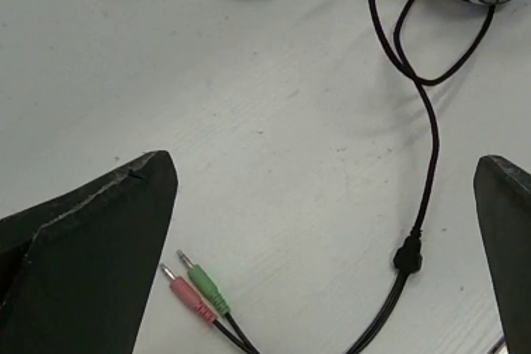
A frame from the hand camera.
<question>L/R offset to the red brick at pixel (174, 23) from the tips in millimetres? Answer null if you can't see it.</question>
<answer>null</answer>
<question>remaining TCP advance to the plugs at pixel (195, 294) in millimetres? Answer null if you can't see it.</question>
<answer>36mm</answer>
